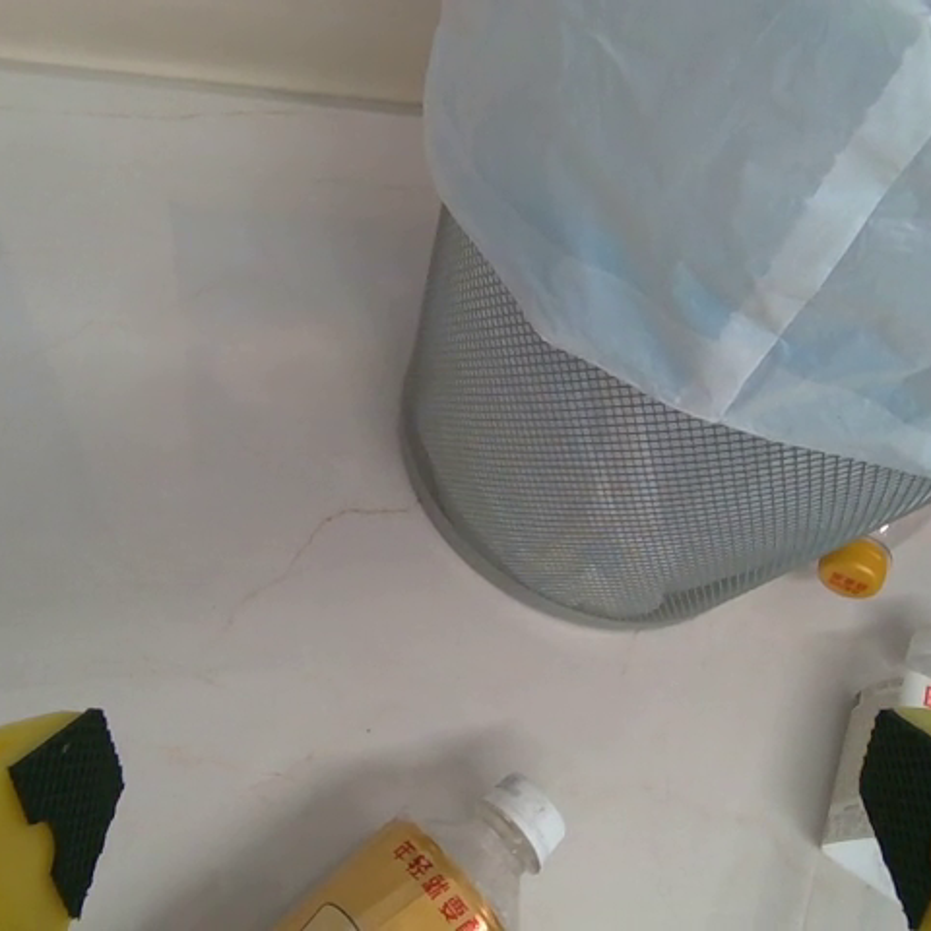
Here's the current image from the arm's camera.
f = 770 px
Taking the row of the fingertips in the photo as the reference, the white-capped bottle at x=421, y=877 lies below it.
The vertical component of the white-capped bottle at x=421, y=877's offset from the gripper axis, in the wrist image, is 15.0 cm down.
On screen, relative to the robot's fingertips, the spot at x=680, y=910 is lower.
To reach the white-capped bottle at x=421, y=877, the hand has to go left.
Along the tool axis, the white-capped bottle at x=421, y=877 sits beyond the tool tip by 9.1 cm.
